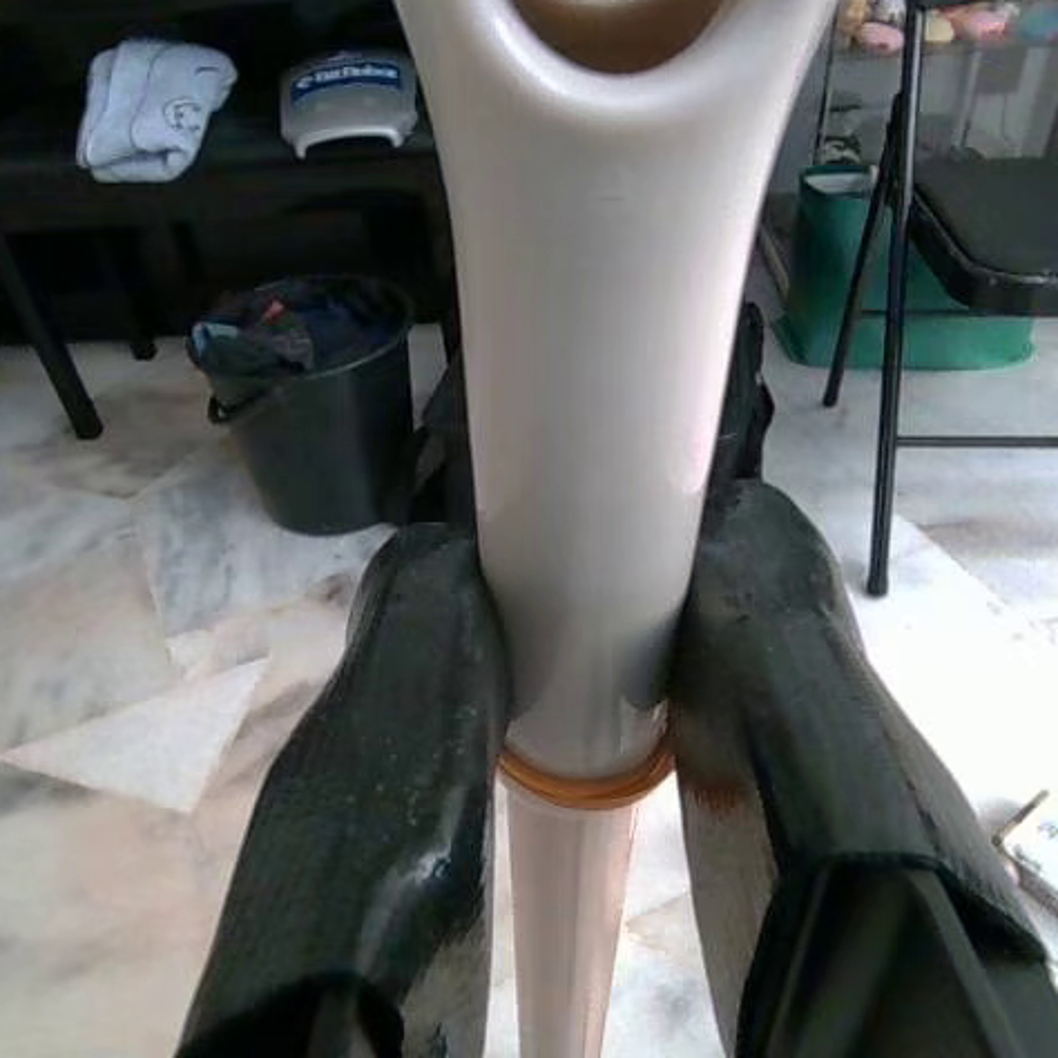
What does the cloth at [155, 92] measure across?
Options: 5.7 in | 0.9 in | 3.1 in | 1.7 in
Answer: 5.7 in
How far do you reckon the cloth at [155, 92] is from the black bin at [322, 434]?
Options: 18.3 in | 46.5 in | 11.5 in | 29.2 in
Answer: 18.3 in
